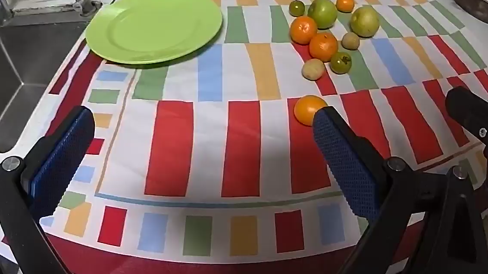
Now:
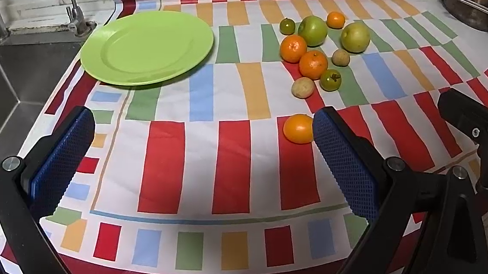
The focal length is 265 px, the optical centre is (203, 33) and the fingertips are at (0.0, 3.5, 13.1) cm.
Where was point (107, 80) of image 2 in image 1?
[113, 59]
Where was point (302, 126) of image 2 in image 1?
[313, 108]
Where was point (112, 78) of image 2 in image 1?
[118, 56]
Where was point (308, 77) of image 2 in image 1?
[319, 58]
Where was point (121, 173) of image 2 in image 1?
[127, 155]
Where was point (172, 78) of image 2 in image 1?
[180, 57]
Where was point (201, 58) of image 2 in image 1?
[209, 38]
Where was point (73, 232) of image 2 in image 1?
[76, 216]
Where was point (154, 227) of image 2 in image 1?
[160, 210]
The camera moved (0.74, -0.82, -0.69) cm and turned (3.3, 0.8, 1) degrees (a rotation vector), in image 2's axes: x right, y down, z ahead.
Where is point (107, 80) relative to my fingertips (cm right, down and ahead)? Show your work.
In image 1: (113, 59)
Lens distortion: small
With the camera's turn undone = (113, 59) rotated by (-3.3, -0.8, -1) degrees = (109, 76)
Shift in y = 76 - 80 = -4 px, too small to triangulate
Depth ≈ 34.2 cm
Right of the camera ≈ -13.1 cm
Down from the camera ≈ 6.5 cm
Offset = (right, down, depth) - fingertips = (-13.1, 6.5, 34.2) - (0.0, 3.5, 13.1) = (-13.1, 3.0, 21.1) cm
Between the fingers? no
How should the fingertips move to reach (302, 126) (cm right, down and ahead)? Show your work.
In image 1: (313, 108)
Lens distortion: too large to triangulate
Depth ≈ 24.9 cm
Right of the camera ≈ 10.3 cm
Down from the camera ≈ 9.7 cm
Offset = (right, down, depth) - fingertips = (10.3, 9.7, 24.9) - (0.0, 3.5, 13.1) = (10.3, 6.2, 11.8) cm
Between the fingers? no
